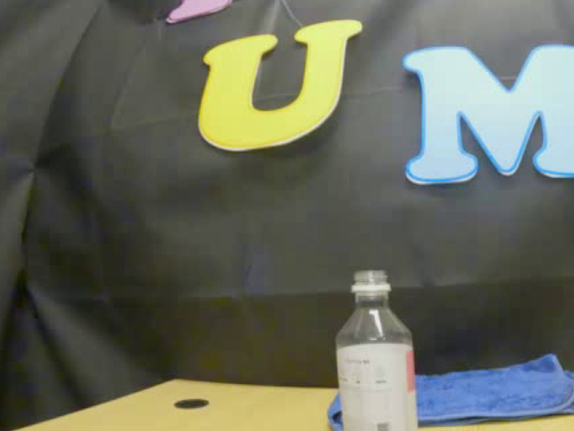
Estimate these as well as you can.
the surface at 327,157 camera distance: 29.7 inches
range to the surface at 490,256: 24.3 inches
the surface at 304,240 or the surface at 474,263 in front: The surface at 474,263
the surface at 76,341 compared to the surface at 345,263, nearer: The surface at 345,263
